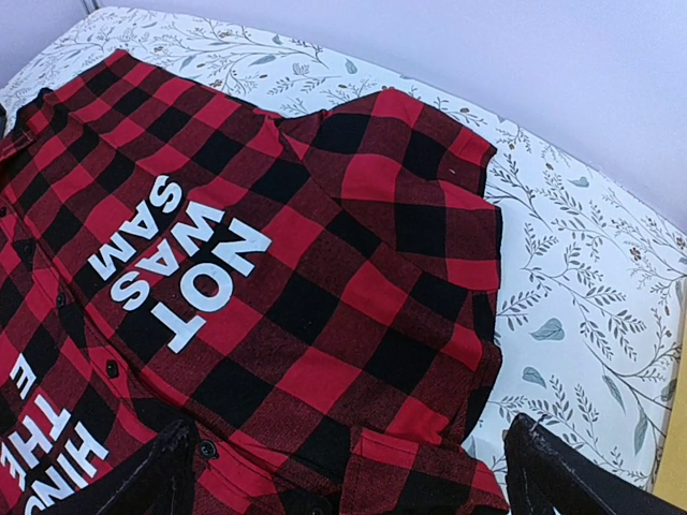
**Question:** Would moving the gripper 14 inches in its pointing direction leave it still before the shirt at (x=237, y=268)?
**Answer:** No.

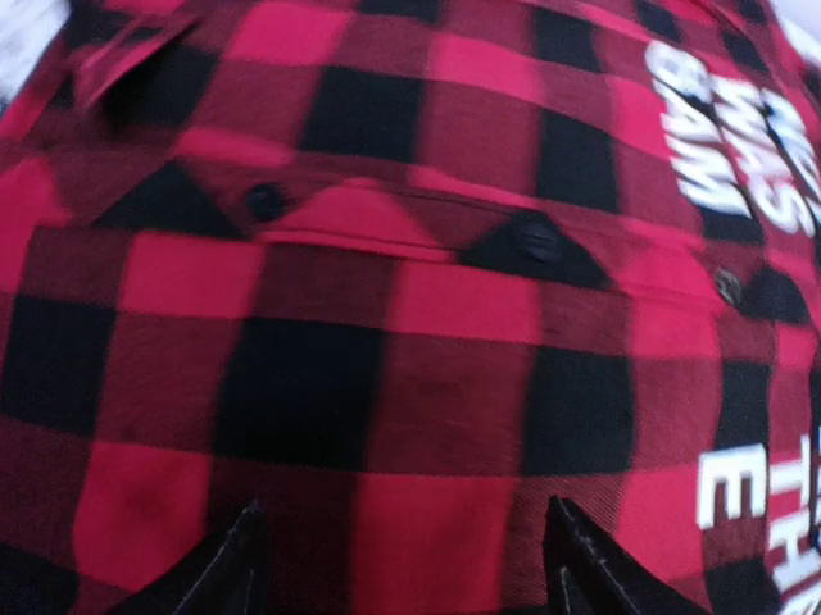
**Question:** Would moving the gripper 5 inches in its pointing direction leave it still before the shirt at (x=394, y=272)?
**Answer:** No.

